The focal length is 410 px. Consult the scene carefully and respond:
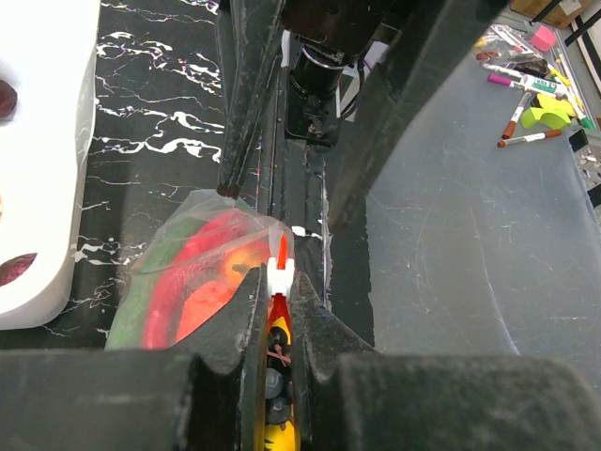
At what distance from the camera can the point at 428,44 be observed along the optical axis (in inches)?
4.57

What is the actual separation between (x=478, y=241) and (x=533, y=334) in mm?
129

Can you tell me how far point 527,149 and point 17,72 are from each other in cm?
70.3

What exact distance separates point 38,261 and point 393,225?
0.387 meters

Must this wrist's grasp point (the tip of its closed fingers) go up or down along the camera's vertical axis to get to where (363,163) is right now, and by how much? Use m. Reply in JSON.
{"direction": "up", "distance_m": 0.040}

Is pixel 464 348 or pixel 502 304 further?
pixel 502 304

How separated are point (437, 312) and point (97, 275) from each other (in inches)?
14.44

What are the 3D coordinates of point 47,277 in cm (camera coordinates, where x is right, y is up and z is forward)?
(-14.9, -3.1, 23.0)

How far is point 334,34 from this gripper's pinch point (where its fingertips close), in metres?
0.101

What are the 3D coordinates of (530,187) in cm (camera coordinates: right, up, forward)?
(34.3, 5.7, 61.7)

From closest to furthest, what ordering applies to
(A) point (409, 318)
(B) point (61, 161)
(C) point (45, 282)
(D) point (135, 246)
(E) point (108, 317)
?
(C) point (45, 282) < (B) point (61, 161) < (E) point (108, 317) < (D) point (135, 246) < (A) point (409, 318)

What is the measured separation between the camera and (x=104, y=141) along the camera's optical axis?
44.2 cm

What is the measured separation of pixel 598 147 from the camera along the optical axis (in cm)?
68.3

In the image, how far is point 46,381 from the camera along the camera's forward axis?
32 millimetres

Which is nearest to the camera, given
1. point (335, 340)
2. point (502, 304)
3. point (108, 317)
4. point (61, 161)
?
point (335, 340)

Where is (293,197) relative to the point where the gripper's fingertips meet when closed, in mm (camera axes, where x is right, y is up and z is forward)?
(-1, 53, 335)

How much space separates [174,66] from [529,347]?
56.0cm

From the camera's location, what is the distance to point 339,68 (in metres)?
0.518

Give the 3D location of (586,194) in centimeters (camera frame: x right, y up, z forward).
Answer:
(44.9, 4.8, 65.1)

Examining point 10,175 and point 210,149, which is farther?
point 210,149

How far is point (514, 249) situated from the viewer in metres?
0.553

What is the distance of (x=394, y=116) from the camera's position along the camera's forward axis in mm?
125

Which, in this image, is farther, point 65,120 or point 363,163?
point 65,120

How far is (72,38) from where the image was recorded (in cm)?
38.1

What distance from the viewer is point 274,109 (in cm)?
53.9

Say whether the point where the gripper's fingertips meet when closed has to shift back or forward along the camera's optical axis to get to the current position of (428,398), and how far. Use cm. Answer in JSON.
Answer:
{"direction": "back", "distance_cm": 11.7}

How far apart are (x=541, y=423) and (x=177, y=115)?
507 mm
